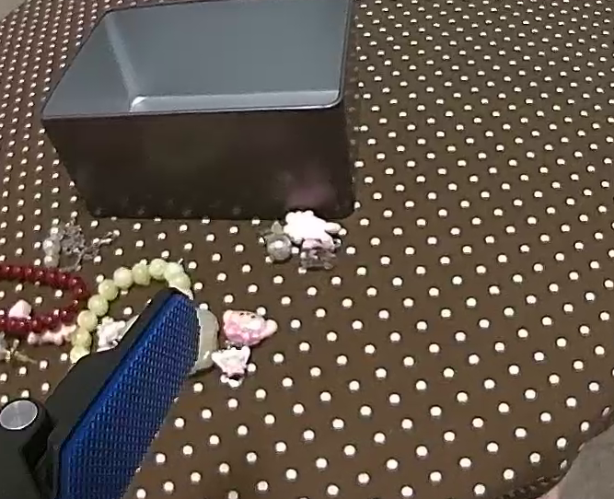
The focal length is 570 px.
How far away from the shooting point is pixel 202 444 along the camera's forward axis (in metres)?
0.22

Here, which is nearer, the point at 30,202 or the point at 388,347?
the point at 388,347

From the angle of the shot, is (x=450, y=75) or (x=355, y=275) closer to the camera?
(x=355, y=275)

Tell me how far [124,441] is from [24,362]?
0.626 ft

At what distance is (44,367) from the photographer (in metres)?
0.24

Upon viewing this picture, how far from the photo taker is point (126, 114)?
234 millimetres

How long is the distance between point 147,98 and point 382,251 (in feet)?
0.61

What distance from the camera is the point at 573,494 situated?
87.7cm

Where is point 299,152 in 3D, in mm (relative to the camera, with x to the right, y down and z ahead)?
(-3, -41, 242)

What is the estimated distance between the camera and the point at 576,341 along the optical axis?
0.22 m

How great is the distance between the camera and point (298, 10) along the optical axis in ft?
0.94

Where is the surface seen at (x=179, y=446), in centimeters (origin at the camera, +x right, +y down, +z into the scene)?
(-5.3, 8.0, 21.9)

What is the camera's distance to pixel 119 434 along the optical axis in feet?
0.30

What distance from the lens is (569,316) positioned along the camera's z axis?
0.23 meters

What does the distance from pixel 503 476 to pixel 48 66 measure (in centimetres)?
40.2

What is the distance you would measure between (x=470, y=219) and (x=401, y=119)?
3.15 inches

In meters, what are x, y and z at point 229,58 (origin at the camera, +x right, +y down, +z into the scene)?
(-0.048, -0.109, 0.317)

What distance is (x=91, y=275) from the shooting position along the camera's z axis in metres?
0.27

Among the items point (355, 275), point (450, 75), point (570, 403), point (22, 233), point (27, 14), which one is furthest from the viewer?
point (27, 14)

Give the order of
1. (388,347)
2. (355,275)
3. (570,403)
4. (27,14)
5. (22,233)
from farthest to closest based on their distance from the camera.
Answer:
(27,14), (22,233), (355,275), (388,347), (570,403)

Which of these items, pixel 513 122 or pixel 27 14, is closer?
pixel 513 122

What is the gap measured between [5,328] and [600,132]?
333 millimetres

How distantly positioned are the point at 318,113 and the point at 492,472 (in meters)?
0.15
